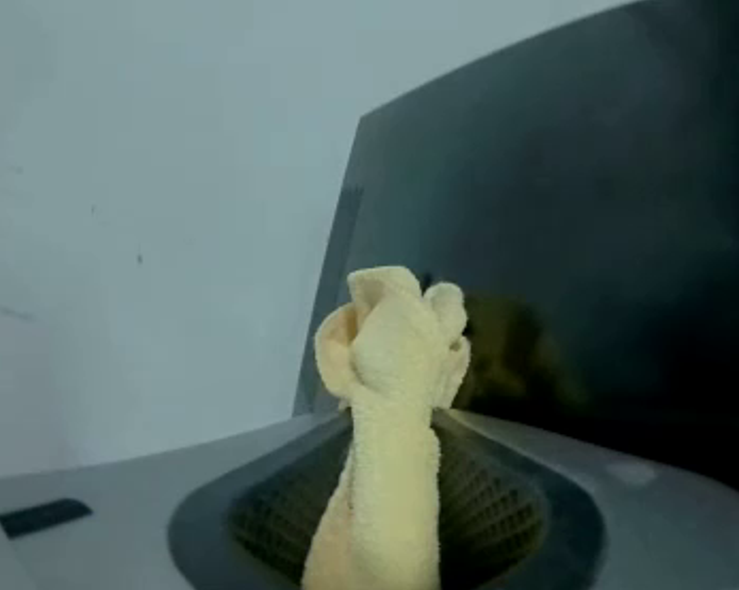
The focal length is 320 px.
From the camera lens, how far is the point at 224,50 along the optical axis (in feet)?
1.17

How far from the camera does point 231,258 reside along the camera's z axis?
1.493 ft

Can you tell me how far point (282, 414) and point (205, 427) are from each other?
133 mm

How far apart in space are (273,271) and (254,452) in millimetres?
434

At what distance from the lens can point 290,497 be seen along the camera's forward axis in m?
0.08

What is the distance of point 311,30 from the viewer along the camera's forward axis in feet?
1.29

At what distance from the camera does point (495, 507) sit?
3.12 inches

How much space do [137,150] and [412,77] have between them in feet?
1.51

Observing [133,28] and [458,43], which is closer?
[133,28]

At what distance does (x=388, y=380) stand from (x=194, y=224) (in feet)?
1.38

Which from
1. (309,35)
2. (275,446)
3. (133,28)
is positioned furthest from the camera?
(309,35)

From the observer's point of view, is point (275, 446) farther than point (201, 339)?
No

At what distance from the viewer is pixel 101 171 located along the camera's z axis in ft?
1.11

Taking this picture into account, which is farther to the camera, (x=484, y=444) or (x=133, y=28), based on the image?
(x=133, y=28)

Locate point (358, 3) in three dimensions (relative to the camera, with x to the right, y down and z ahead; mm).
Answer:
(-26, -480, 405)

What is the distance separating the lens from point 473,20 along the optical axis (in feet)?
1.66

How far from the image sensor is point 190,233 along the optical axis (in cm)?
41.9

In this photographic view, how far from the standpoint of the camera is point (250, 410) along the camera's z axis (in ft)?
1.75

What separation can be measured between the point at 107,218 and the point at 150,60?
0.722ft

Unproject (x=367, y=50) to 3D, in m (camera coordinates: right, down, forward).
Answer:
(-0.009, -0.404, 0.441)

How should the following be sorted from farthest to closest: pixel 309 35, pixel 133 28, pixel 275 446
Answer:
pixel 309 35 > pixel 133 28 > pixel 275 446

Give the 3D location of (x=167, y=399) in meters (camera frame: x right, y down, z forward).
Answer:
(-0.322, 0.171, 0.466)
